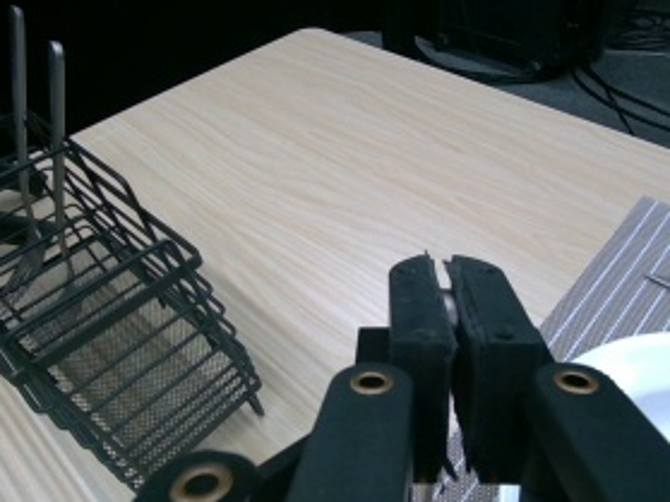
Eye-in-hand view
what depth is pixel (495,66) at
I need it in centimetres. 182.4 centimetres
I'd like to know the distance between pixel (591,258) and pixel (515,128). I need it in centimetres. 18.1 centimetres
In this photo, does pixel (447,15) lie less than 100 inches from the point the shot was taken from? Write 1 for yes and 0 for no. 1
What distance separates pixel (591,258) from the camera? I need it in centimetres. 35.8 centimetres
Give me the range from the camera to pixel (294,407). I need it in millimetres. 311 millimetres
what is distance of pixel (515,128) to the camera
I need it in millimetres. 490 millimetres
